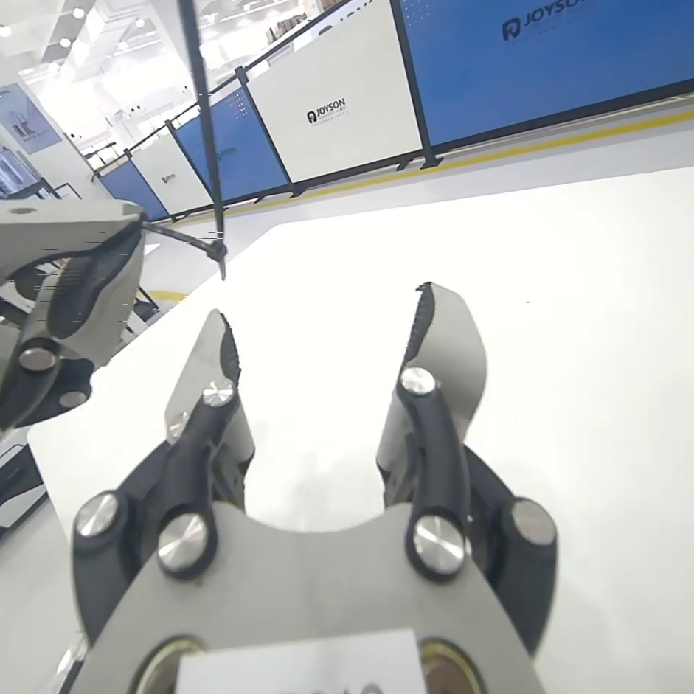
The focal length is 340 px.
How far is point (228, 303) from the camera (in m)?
0.54
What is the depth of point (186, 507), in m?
0.06
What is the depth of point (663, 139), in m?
1.43
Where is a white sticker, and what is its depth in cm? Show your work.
Position in the image: (367, 678)
Opposite edges: (178, 675), (422, 675)
Span in pixels = 422 - 178 = 244 px
True span ≈ 3.3 cm
Distance from the camera = focal length × true span / span in pixels = 340 × 3.3 / 244 = 4.6 cm
